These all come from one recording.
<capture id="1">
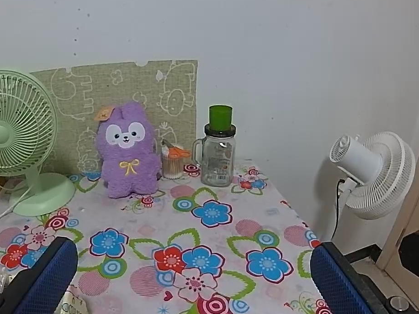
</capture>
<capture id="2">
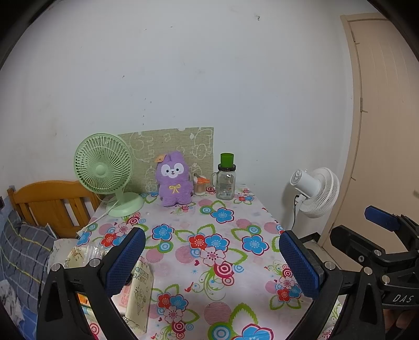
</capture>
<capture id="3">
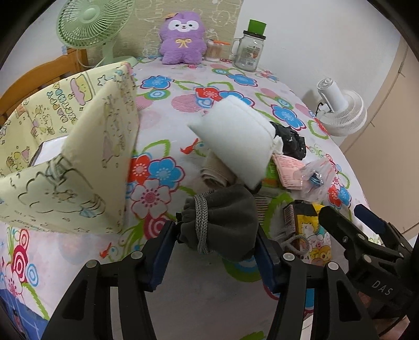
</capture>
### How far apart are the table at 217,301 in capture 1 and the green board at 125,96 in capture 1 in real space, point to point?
52 cm.

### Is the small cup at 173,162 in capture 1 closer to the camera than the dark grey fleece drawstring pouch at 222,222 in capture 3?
No.

